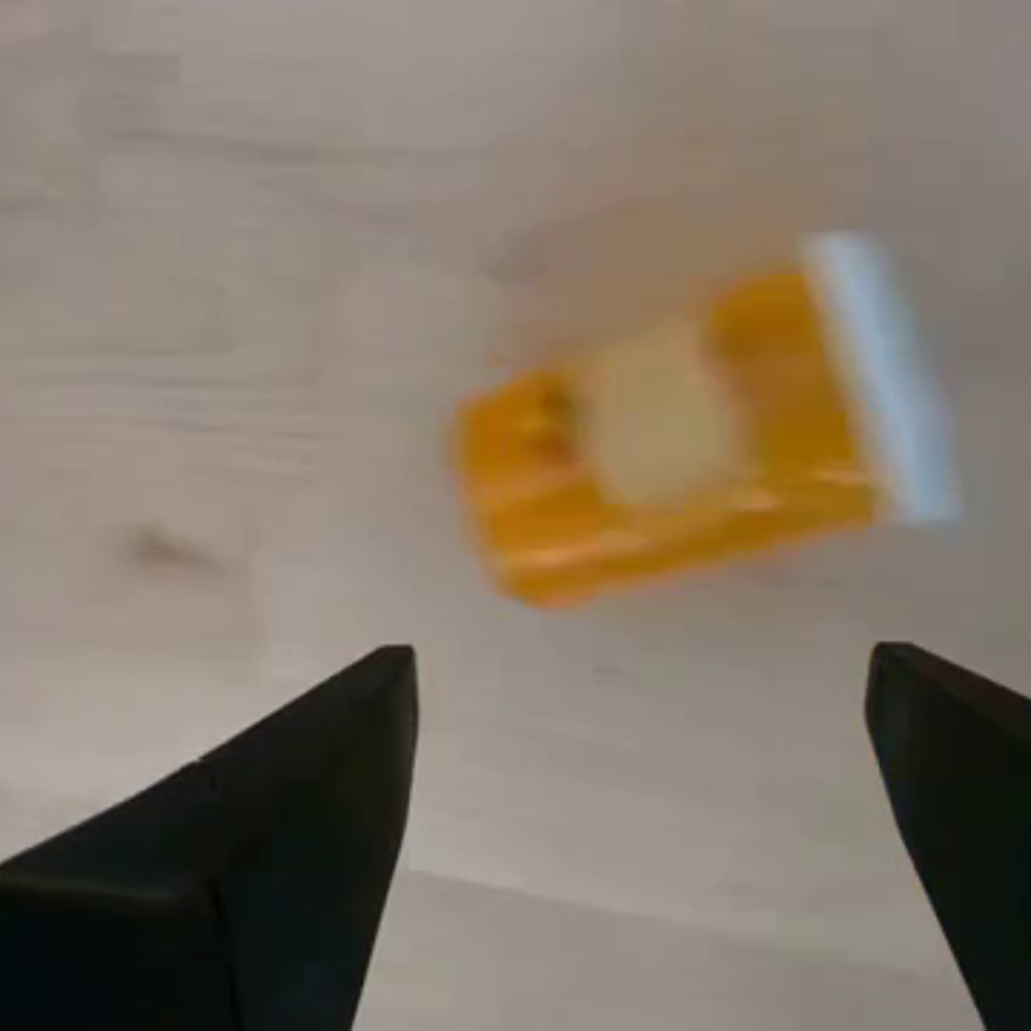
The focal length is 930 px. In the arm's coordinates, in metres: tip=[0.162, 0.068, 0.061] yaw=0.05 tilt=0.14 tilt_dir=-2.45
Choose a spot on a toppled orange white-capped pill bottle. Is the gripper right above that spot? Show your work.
Toppled orange white-capped pill bottle: at (734, 433)
Going straight down, the gripper lands at: (645, 558)
Gap right in the picture ≈ 0.011 m
Gap up in the picture ≈ 0.020 m
Picture right, in the arm's axes = (cos(yaw), sin(yaw)) = (cos(0.05), sin(0.05)) = (0.999, 0.050)
Picture up, in the arm's axes = (-sin(yaw), cos(yaw)) = (-0.050, 0.999)
Move = gap right × picture right + gap up × picture up = 0.011 × (0.999, 0.050) + 0.020 × (-0.050, 0.999) = (0.010, 0.021) m
Goal = tip + move = (0.162, 0.068) + (0.010, 0.021) = (0.172, 0.089) m
Length of the move = √(0.010² + 0.021²) = 0.023 m
Lined up (within 0.02 m)? 0.023 ≥ 0.02, so no
